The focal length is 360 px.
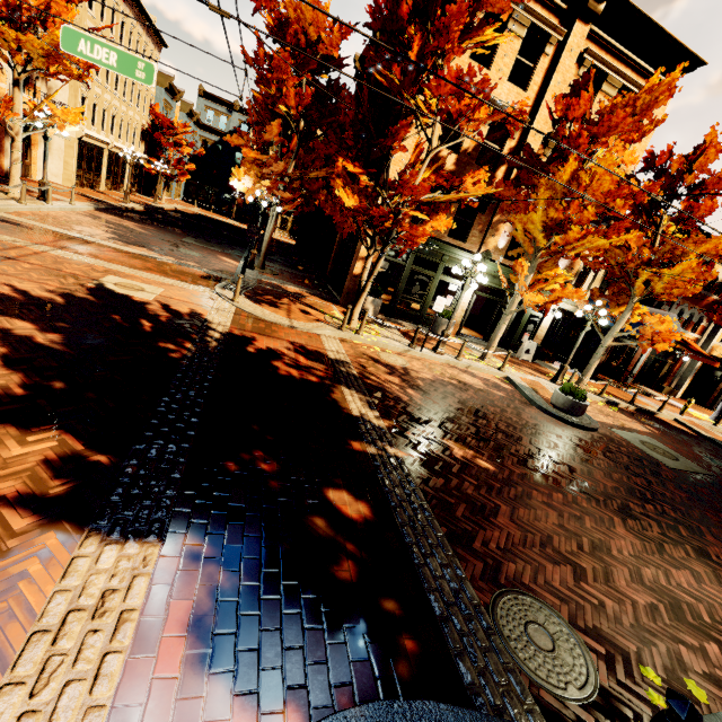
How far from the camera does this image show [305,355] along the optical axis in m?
8.85

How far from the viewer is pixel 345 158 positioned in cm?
1155

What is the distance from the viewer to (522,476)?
21.9 feet

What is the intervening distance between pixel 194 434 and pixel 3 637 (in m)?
2.56

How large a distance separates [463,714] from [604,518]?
4967 mm

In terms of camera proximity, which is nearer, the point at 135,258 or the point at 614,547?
the point at 614,547

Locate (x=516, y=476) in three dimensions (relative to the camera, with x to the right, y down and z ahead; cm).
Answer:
(283, 211, 659)

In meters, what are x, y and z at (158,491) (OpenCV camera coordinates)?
(-2.08, 1.34, 3.71)

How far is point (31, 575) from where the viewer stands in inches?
105

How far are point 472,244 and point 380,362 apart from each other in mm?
9026

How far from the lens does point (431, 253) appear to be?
1595 centimetres

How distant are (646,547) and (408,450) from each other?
160 inches

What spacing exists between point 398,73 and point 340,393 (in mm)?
9217

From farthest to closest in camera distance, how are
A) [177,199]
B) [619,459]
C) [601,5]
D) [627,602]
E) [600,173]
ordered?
[177,199], [601,5], [600,173], [619,459], [627,602]

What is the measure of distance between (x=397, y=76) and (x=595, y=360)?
13.7 m

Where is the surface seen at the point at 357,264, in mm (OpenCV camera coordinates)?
(-166, -4064, 15211)

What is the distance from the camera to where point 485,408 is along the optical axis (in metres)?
9.61

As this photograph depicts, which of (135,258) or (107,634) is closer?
(107,634)

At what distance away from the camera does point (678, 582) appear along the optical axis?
17.0ft

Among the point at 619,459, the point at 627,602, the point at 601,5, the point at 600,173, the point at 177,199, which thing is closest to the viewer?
the point at 627,602

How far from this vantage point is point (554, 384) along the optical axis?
15070 mm

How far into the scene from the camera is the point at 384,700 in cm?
260

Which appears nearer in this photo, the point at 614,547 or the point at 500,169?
the point at 614,547
